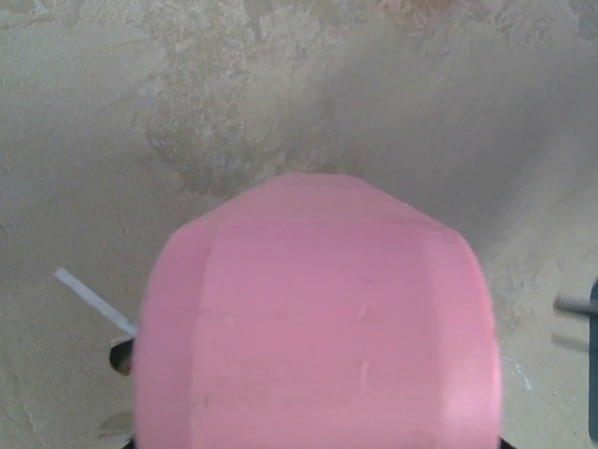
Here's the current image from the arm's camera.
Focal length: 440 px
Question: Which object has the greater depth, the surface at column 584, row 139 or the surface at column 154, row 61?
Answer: the surface at column 584, row 139

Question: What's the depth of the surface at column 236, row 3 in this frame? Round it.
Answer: roughly 26 cm

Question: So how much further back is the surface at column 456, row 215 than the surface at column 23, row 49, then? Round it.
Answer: roughly 7 cm

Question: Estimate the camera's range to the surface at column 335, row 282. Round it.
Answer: roughly 6 cm

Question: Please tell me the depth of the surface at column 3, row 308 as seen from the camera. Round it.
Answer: roughly 18 cm

